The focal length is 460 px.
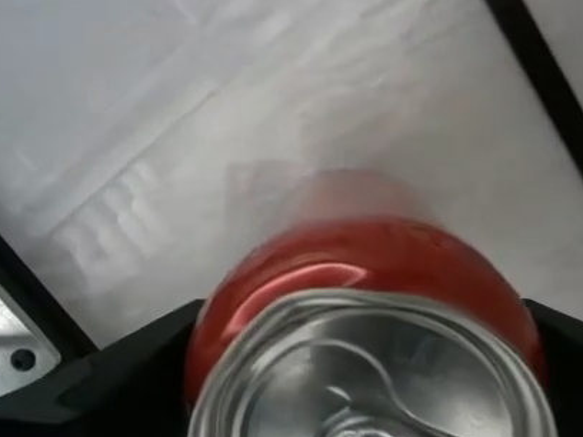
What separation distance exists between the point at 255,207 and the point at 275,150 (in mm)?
24

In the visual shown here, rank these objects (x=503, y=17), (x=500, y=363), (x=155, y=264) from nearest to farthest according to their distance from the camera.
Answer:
(x=500, y=363), (x=503, y=17), (x=155, y=264)

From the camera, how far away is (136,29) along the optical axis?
0.175 m

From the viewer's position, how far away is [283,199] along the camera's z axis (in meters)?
0.183

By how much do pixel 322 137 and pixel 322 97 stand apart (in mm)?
15

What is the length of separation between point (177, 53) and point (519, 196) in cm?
13.9

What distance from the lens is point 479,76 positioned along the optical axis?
16.7 cm

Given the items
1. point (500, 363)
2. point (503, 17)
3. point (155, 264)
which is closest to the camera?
point (500, 363)

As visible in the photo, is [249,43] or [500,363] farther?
[249,43]

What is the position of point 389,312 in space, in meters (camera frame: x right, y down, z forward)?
(0.016, 0.015, 0.074)

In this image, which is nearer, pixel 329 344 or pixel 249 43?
pixel 329 344

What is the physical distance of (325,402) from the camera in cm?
7.7

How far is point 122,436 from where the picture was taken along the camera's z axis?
0.069 metres

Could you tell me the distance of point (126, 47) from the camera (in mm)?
177

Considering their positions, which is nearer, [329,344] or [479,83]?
[329,344]

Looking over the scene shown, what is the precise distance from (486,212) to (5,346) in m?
0.197

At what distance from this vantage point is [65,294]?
200 millimetres

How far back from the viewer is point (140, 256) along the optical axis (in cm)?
19.3

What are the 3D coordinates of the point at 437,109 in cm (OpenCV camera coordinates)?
(5.4, -4.0, 17.0)

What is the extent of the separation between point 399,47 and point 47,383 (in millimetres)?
151

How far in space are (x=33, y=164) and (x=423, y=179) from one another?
154 mm

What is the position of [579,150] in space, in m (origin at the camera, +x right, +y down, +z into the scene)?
(0.107, -0.025, 0.166)

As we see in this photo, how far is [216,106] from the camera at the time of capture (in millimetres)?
178
